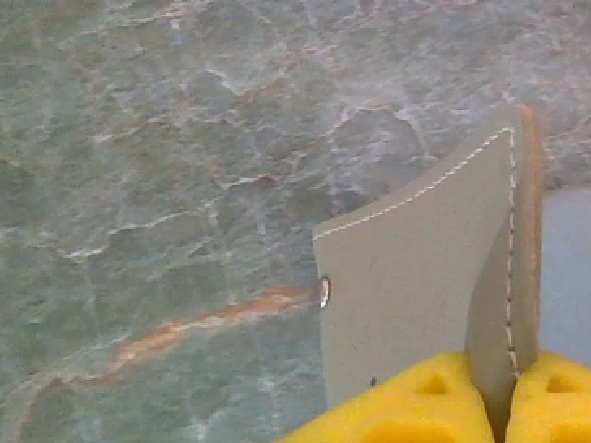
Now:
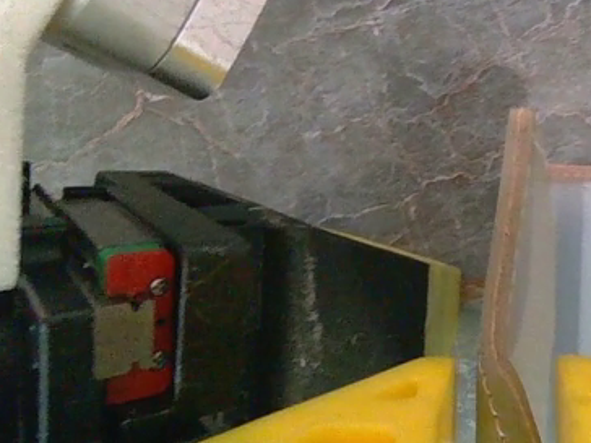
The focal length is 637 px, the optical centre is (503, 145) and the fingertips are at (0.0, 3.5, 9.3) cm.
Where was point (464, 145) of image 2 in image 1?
[269, 145]
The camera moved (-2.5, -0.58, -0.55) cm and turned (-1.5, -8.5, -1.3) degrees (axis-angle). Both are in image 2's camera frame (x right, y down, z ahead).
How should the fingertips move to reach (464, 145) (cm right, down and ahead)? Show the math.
Match in image 1: (269, 145)
Lens distortion: small
With the camera's turn undone = (269, 145) rotated by (1.5, 8.5, 1.3) degrees = (372, 125)
Disparity in x = 372 − 464 = -92 px
Pixels from centre = 372 − 503 = -131 px
Depth = (focal length × move right − pixels from centre × move ahead) ÷ disparity = (637 × (-2.5) − (-131) × (-0.55)) ÷ (-92) = (-1592.5 − 72.05) ÷ (-92) = -1664.55 ÷ (-92) = 18.1 cm
Right of the camera = (x − centre x) × depth ÷ focal length = (464 − 503) × 18.1 ÷ 637 = -1.1 cm
Down from the camera = (y − centre y) × depth ÷ focal length = (145 − 145) × 18.1 ÷ 637 = 0.0 cm
From the fingertips = (right, down, depth) − fingertips = (-1.1, 0.0, 18.1) − (0.0, 3.5, 9.3) = (-1.1, -3.5, 8.8) cm
Is that point where the fingertips would close? no
